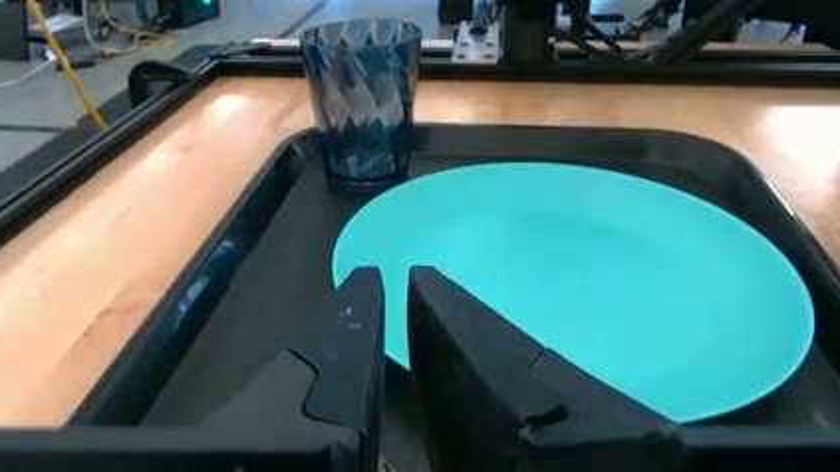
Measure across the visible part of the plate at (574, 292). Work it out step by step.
Actual size: about 25.0 cm
Opposite edges: (341, 237), (812, 329)
Size in pixels = sqrt((812 - 341)^2 + (329 - 237)^2) = 480 px
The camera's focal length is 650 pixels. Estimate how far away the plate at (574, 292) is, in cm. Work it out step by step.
Distance = focal length * actual size / size in pixels = 650 * 25.0 / 480 = 33.9 cm
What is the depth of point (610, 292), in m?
0.365
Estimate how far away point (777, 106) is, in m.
0.615
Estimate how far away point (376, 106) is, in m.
0.474
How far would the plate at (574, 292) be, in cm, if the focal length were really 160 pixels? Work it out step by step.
Distance = focal length * actual size / size in pixels = 160 * 25.0 / 480 = 8.3 cm
